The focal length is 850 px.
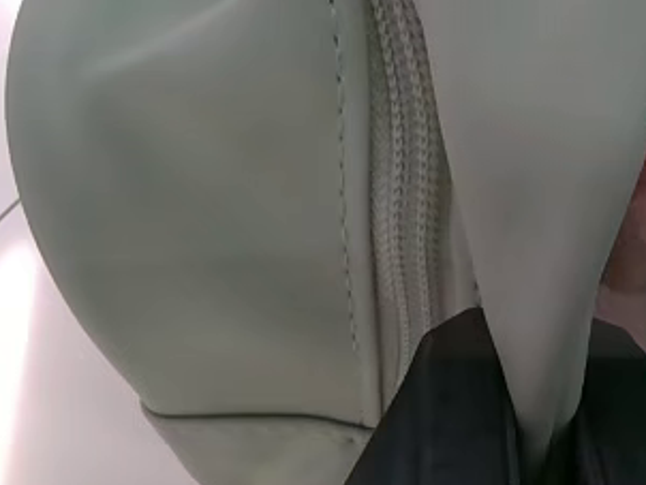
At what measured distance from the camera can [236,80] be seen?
0.102 metres

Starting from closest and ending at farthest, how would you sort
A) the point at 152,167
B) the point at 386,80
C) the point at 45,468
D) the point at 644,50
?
the point at 644,50 < the point at 386,80 < the point at 152,167 < the point at 45,468

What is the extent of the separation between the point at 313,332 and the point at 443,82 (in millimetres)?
52

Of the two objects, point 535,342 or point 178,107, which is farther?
point 178,107

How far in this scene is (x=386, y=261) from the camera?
10.5cm

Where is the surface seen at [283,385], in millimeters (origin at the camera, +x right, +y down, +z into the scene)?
(-6, 22, 130)

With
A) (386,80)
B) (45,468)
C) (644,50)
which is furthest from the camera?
(45,468)

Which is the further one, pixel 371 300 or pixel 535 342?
pixel 371 300

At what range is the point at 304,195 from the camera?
0.348 ft

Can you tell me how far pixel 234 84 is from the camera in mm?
102

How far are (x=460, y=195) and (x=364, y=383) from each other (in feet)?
0.169

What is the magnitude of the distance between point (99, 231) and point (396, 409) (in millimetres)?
65

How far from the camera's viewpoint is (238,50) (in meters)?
0.101

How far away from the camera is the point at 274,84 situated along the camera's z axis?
10.0 cm

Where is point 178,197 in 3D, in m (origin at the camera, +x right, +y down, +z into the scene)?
(-0.019, -0.006, 0.114)

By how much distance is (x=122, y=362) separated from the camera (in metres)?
0.135

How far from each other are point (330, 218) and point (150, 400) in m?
0.054

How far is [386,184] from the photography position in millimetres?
98

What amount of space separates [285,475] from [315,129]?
0.076 m

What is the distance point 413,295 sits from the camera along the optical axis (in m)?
0.106

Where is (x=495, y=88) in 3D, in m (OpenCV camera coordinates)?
(0.014, -0.013, 0.070)
